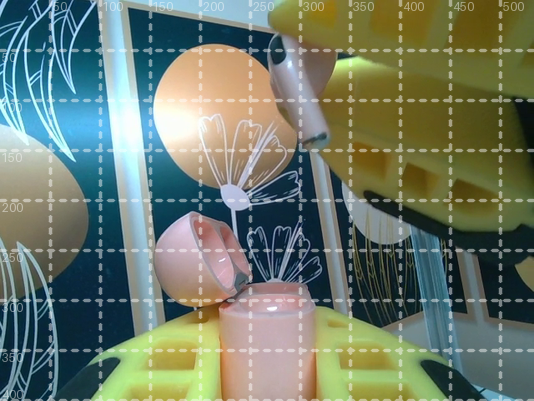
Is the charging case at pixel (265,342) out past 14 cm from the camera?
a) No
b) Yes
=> a
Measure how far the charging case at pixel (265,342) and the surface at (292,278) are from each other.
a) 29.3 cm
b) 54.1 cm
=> b
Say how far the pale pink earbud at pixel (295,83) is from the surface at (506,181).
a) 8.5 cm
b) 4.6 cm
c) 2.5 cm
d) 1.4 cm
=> b
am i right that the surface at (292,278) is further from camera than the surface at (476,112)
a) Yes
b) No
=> a
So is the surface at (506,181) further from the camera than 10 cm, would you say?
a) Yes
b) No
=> b
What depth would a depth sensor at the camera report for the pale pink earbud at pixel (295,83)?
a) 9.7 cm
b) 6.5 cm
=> b
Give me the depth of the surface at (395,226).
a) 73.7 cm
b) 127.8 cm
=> a
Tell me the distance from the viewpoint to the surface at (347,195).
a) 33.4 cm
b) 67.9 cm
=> b
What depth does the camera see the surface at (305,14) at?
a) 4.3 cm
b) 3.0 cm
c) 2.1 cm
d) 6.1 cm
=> d
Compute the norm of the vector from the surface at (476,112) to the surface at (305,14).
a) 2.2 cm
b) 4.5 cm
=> b
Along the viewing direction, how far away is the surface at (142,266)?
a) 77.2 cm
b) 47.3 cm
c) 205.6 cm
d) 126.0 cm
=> b
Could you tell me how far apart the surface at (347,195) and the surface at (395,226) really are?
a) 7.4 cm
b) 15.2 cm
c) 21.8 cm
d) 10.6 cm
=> b
